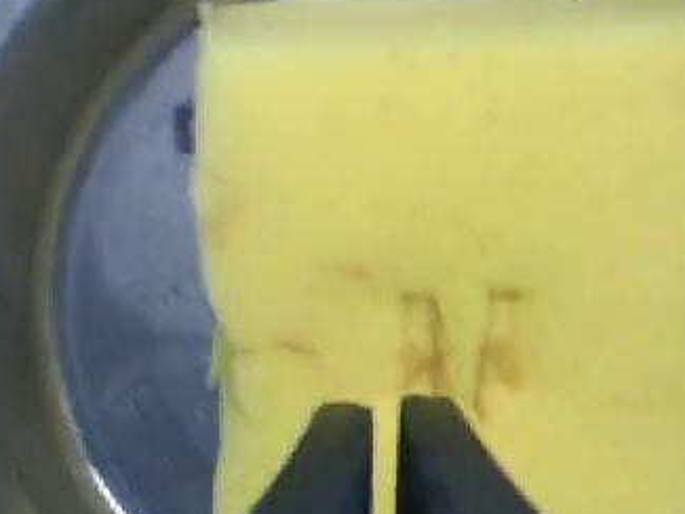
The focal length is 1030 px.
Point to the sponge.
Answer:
[475,203]

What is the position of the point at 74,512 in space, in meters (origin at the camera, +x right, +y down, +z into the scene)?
(-0.064, 0.061, 0.251)

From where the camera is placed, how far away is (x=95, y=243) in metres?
0.241

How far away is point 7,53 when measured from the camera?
20.6 centimetres

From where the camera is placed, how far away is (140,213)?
0.784 ft

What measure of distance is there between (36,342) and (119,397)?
0.93 inches

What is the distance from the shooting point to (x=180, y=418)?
0.253m

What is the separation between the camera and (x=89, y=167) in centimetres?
23.6

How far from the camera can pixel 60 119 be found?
0.227 m

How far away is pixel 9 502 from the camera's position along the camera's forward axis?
23.5 cm

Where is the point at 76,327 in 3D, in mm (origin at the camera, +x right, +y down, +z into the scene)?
(-62, 17, 247)

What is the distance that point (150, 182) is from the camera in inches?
9.33
